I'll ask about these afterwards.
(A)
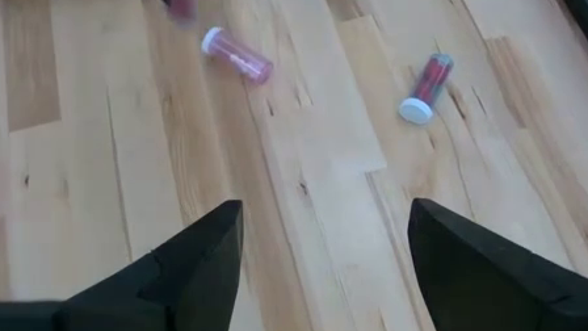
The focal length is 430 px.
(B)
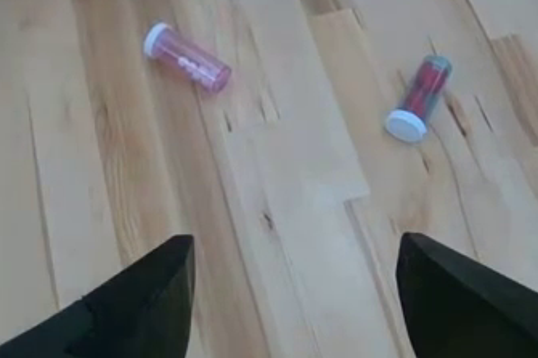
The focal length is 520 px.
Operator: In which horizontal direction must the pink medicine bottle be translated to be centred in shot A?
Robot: Left.
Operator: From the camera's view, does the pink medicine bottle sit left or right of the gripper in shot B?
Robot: Right.
